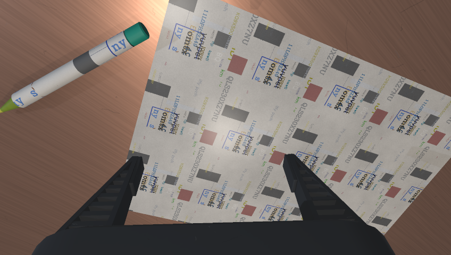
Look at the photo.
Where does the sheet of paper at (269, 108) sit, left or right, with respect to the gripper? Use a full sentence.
Relative to the end effector, the sheet of paper falls on the right.
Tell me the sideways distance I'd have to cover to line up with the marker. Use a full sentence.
Relative to the jaws, the side-to-side position of the marker is 10 cm left.
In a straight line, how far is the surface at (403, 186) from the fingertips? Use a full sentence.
The distance from the fingertips to the surface at (403, 186) is 25 cm.
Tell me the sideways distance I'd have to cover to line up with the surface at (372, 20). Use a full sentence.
Laterally, the surface at (372, 20) lies away from the gripper tips by 12 cm right.
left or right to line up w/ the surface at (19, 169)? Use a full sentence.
Horizontally, the surface at (19, 169) is offset from the gripper to the left.
